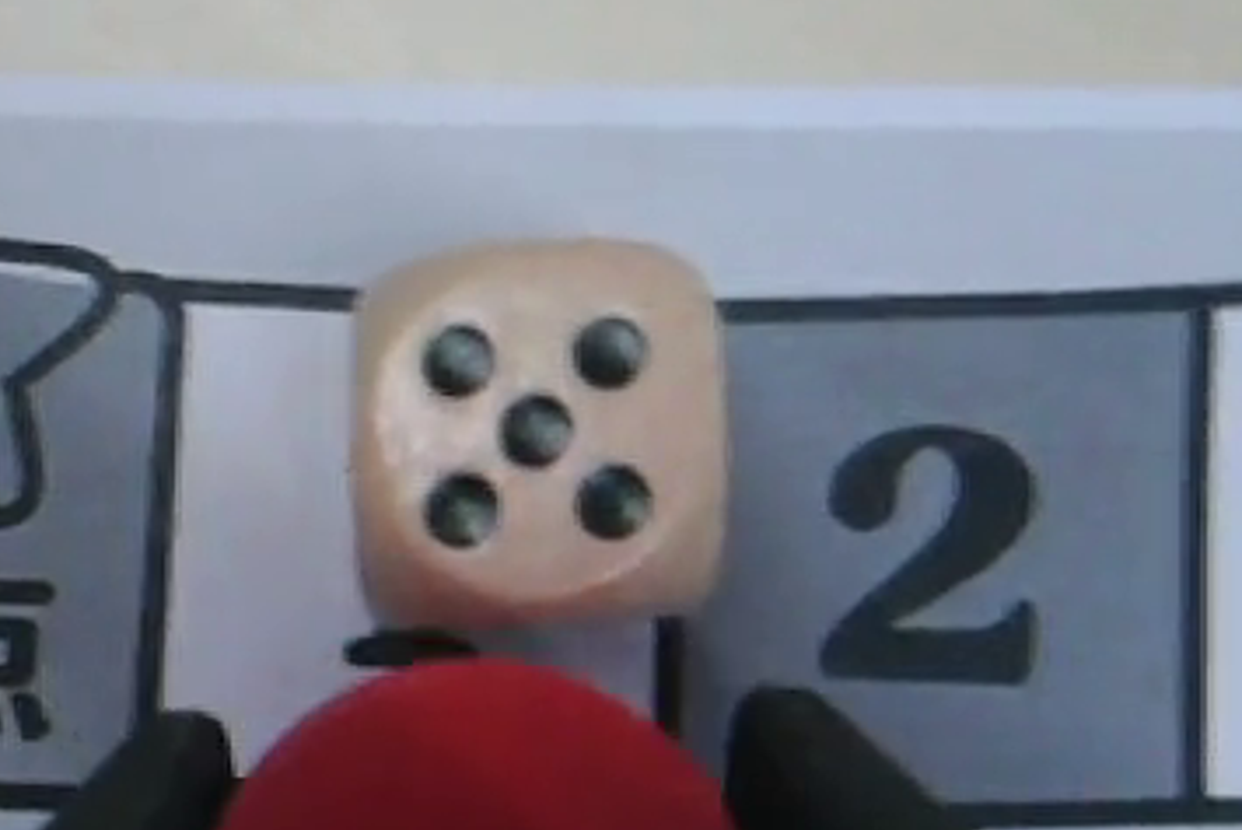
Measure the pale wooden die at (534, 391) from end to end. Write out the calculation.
True size ≈ 2.9 cm
Opposite edges: (525, 242), (549, 620)
Size in pixels = √((549 - 525)² + (620 - 242)²) = 379 px
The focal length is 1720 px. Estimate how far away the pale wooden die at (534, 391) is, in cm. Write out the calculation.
Distance = focal length × true size / size in pixels = 1720 × 2.9 / 379 = 13.2 cm
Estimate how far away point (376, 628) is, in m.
0.16
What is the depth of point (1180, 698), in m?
0.15
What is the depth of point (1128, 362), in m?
0.16
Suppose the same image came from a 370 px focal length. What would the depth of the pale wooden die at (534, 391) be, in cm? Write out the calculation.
Distance = focal length × true size / size in pixels = 370 × 2.9 / 379 = 2.8 cm
